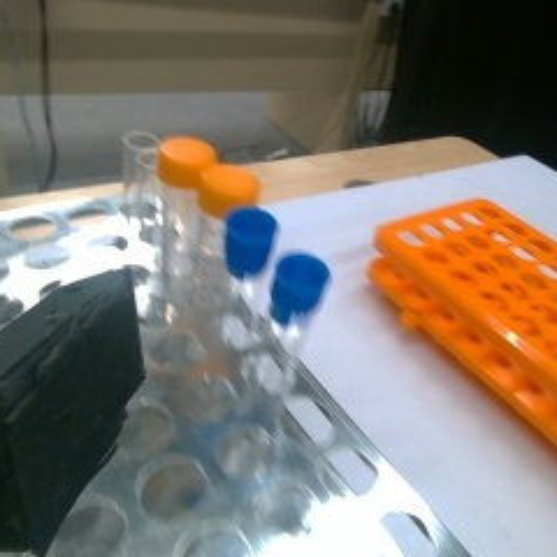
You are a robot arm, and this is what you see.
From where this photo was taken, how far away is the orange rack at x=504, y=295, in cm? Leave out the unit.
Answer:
29.4
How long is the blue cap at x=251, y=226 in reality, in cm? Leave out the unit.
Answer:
2.1
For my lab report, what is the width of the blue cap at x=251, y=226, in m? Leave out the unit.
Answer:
0.014
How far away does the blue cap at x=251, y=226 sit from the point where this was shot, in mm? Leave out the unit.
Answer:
152
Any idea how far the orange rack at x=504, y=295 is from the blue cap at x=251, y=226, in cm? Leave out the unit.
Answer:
19.1
